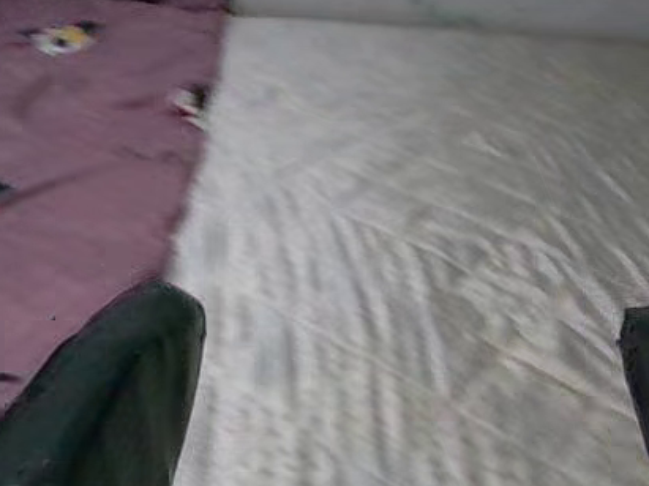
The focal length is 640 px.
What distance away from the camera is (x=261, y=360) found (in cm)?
57.5

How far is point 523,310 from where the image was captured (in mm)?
661

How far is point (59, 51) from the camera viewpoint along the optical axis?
1.050 metres

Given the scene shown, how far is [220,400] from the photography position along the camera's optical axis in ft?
1.753

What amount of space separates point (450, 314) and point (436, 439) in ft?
0.536

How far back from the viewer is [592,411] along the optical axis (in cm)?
55.0

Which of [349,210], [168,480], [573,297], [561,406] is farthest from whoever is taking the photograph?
[349,210]

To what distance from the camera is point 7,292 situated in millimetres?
602

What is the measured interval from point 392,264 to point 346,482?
0.942 feet

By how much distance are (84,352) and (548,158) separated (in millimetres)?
964

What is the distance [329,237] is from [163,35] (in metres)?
0.592

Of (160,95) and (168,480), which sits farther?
(160,95)

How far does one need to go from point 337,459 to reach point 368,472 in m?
0.027

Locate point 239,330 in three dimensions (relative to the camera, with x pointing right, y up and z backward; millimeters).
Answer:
(-79, -83, -606)

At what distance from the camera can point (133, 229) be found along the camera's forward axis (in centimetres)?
70.1

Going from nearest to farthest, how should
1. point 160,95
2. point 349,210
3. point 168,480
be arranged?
point 168,480 → point 349,210 → point 160,95

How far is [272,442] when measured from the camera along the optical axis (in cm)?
50.3

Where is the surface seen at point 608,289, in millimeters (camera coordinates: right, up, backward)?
(318, -52, -698)

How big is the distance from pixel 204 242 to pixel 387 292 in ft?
0.692

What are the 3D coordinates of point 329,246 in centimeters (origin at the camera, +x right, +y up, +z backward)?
(0.7, -0.5, -72.8)

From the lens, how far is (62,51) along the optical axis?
1.051m

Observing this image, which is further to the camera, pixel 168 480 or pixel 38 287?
pixel 38 287

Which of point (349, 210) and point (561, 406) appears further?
point (349, 210)
